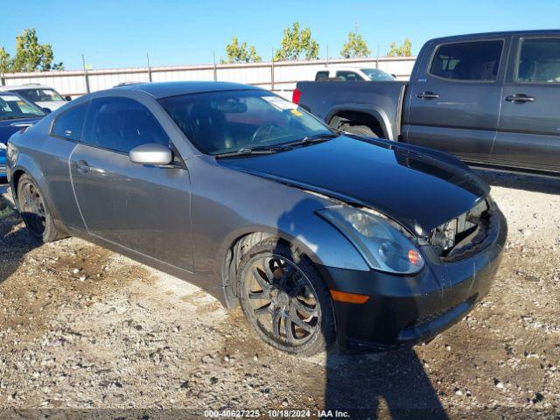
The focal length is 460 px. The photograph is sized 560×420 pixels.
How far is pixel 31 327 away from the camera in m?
3.24

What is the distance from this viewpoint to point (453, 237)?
2744 millimetres

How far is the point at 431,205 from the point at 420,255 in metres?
0.40

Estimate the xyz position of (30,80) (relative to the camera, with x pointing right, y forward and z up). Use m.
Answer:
(-13.56, 25.14, 7.00)

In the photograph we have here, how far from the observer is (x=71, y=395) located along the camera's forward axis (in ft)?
8.36

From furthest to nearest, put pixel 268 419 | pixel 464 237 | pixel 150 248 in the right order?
pixel 150 248
pixel 464 237
pixel 268 419

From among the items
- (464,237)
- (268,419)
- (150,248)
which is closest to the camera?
(268,419)

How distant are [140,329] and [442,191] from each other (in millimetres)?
2189

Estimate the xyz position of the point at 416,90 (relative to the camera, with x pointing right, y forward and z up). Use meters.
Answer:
(1.71, 5.82, 1.50)

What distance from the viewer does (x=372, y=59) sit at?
924 inches

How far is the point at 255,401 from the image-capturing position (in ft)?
8.09

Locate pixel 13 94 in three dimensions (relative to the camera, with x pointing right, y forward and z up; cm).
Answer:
(-483, 840, 210)

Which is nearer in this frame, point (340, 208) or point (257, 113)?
point (340, 208)

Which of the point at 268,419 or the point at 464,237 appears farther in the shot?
the point at 464,237

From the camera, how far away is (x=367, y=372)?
2.66 m

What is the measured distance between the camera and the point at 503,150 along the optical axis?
5273 millimetres

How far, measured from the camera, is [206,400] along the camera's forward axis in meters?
2.48

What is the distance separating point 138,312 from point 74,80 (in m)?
24.8

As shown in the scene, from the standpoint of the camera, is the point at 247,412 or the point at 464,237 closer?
the point at 247,412

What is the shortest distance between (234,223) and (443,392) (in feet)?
4.90

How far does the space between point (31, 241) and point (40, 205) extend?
1.68 feet

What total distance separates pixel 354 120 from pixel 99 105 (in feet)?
11.6

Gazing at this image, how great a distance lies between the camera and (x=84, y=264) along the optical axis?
4273mm
